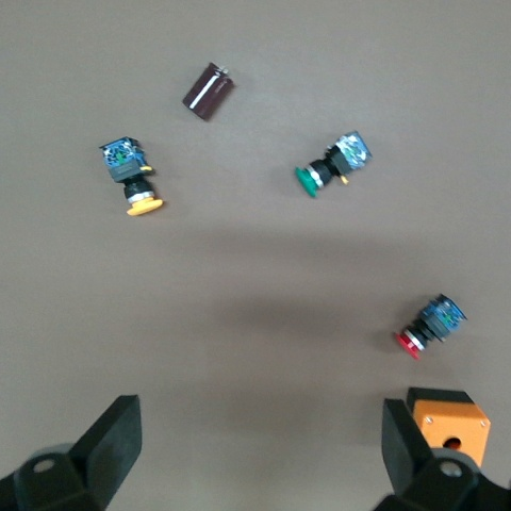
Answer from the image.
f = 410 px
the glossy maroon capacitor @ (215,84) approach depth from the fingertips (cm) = 28.2
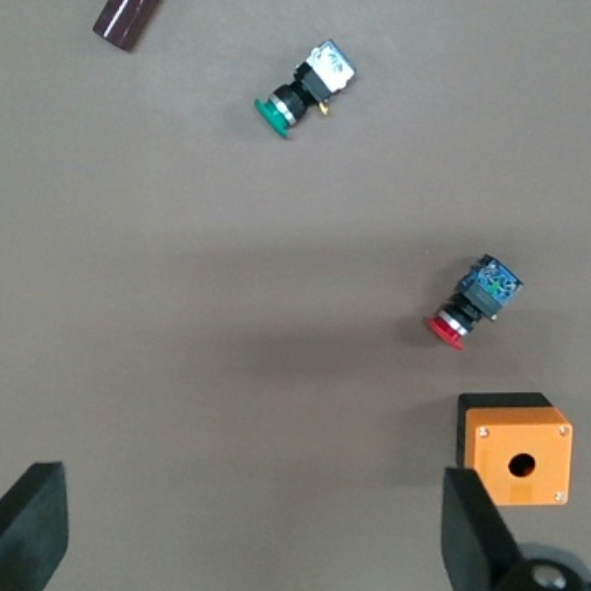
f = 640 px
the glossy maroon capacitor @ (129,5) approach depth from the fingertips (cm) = 35.0
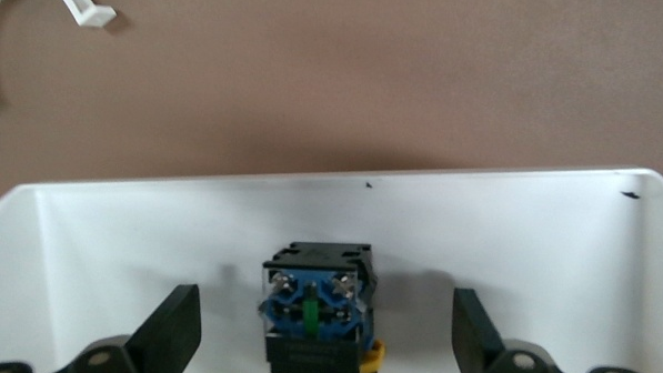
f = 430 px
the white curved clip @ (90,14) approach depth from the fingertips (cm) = 24.1
